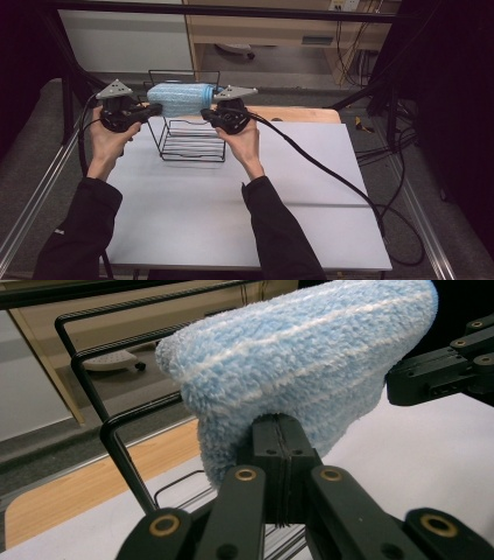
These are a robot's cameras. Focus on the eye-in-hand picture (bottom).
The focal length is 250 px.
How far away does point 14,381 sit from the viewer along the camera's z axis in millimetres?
1030

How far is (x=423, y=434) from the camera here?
0.45m

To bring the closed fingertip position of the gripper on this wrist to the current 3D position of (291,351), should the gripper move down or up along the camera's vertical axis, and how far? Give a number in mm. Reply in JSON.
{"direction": "up", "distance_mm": 36}

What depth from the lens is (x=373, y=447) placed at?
0.43 meters

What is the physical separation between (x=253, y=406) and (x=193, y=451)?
357 mm

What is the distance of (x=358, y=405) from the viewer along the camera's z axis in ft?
0.43

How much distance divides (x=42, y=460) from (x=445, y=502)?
56.85 inches

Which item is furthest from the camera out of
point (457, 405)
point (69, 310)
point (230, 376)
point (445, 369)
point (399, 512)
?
point (69, 310)

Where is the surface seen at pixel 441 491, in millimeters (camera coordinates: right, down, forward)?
(283, 104, 364)

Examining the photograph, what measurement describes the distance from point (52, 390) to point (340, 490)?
1.40 m

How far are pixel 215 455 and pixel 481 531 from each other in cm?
40.5

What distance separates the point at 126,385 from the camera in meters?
1.57

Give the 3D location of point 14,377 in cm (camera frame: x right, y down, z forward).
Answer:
(-94.8, -17.4, 102.2)

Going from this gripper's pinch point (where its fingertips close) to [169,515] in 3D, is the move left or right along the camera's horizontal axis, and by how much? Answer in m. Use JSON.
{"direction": "left", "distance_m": 0.027}

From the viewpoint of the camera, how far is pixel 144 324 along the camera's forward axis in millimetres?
1252

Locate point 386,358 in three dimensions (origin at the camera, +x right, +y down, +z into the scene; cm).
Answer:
(7.0, -3.1, 12.8)

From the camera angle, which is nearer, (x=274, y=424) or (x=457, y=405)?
(x=274, y=424)

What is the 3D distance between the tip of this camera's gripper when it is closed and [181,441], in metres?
0.36

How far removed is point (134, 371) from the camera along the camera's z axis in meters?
1.69

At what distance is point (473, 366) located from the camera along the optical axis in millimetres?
146

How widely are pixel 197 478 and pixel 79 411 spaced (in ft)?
4.13

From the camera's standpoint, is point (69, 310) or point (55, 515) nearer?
point (55, 515)

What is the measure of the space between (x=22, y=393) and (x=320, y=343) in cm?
137.9

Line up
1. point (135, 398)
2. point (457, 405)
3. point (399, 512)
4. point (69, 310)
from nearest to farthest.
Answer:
point (399, 512)
point (457, 405)
point (69, 310)
point (135, 398)

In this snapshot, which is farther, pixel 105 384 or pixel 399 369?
pixel 105 384

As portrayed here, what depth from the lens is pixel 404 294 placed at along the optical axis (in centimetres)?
11.4

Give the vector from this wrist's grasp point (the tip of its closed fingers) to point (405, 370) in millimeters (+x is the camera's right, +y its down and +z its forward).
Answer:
(89, -38, 42)
